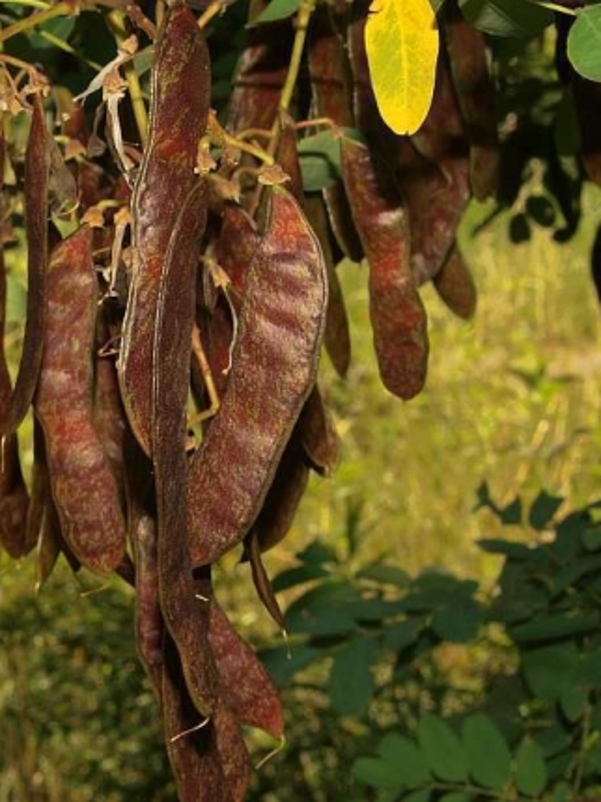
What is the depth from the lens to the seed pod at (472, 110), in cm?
61.6
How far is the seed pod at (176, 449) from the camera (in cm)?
49.4
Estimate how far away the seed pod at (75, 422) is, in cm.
54.0
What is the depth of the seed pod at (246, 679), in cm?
56.3
